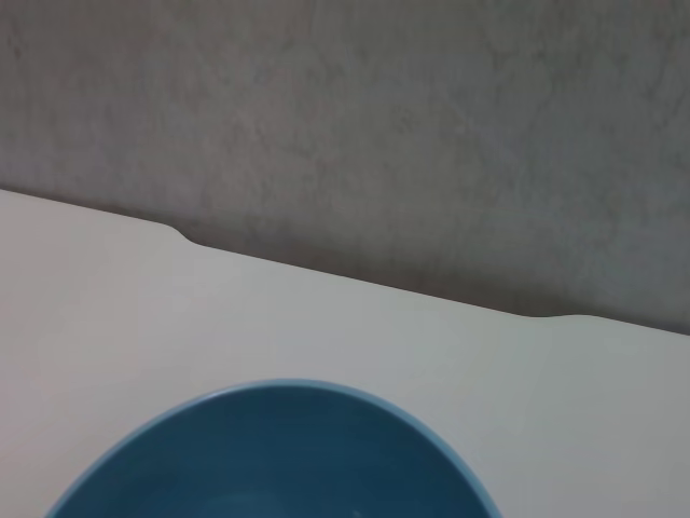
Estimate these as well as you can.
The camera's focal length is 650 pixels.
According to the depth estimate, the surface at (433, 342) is 511mm from the camera.
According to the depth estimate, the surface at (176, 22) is 575mm from the camera.
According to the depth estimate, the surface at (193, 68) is 590mm from the camera.
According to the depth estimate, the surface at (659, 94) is 450mm from the camera.
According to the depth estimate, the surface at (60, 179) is 737mm from the camera.
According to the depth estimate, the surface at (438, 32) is 486mm from the camera.
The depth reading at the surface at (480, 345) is 511mm.
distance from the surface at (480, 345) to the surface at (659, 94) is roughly 219mm
